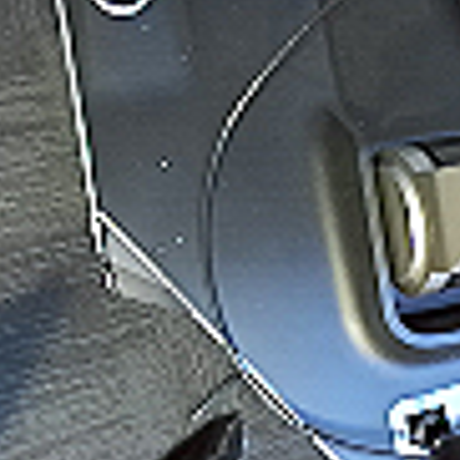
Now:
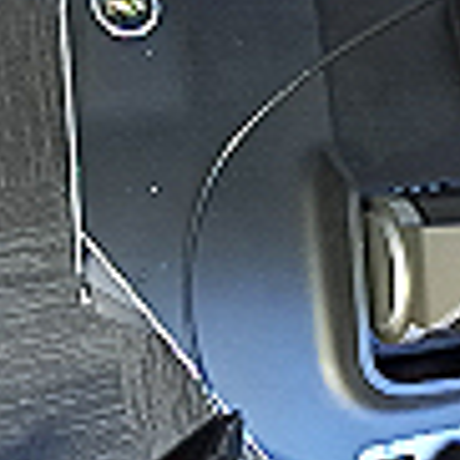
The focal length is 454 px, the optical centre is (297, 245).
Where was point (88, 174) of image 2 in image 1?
[98, 154]
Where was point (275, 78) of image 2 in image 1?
[274, 38]
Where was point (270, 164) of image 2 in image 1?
[277, 128]
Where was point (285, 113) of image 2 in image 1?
[287, 73]
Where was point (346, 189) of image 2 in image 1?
[355, 145]
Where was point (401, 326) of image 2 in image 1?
[422, 275]
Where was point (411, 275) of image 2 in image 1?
[428, 221]
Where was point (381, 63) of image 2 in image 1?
[381, 17]
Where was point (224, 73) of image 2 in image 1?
[223, 40]
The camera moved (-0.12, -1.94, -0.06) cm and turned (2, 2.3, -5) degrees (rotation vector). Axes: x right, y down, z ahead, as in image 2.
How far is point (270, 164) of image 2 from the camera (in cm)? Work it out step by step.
Same point in image 1: (277, 128)
Lens distortion: small
With the camera's turn undone = (277, 128) rotated by (-2, -2.3, 5) degrees = (268, 142)
Disparity in y = 142 − 164 = -22 px
Pixels from centre = 142 − 245 = -103 px
Depth = (focal length × move down − pixels from centre × move ahead) ÷ disparity = (454 × (-1.94) − (-103) × (-0.06)) ÷ (-22) = (-880.76 − 6.18) ÷ (-22) = -886.94 ÷ (-22) = 40.3 cm
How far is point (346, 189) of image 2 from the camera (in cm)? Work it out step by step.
Same point in image 1: (355, 145)
Lens distortion: small
With the camera's turn undone = (355, 145) rotated by (-2, -2.3, 5) degrees = (344, 166)
Disparity in y = 166 − 189 = -23 px
Pixels from centre = 166 − 245 = -79 px
Depth = (focal length × move down − pixels from centre × move ahead) ÷ disparity = (454 × (-1.94) − (-79) × (-0.06)) ÷ (-23) = (-880.76 − 4.74) ÷ (-23) = -885.5 ÷ (-23) = 38.5 cm
